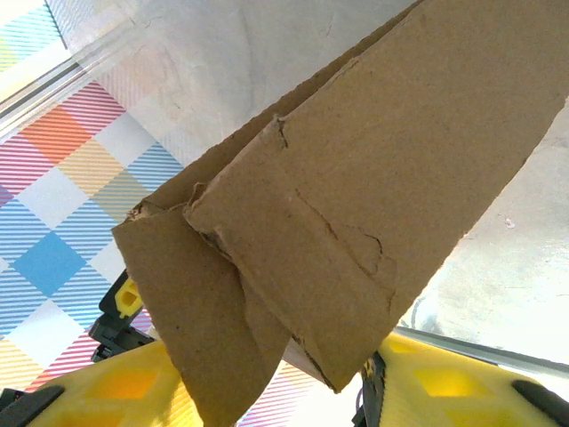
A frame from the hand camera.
Work out whether the spot at x=103, y=219 or the spot at x=253, y=205 is the more distant one.
spot at x=103, y=219
What is the true 3D distance from the spot at x=515, y=57 to the spot at x=371, y=67 in cm? Number only.
4.3
Is it more than 5 cm from the camera to the spot at x=419, y=110? Yes or no?
yes
Can you estimate how far the spot at x=103, y=219 is from the spot at x=498, y=362 in cm? Number only.
67.0
camera to the spot at x=54, y=116 distance pls
Give it in cm. Number only.
67.3
Give the depth of the spot at x=371, y=67 relative to the camera. Give it in cm. Number only.
8.4
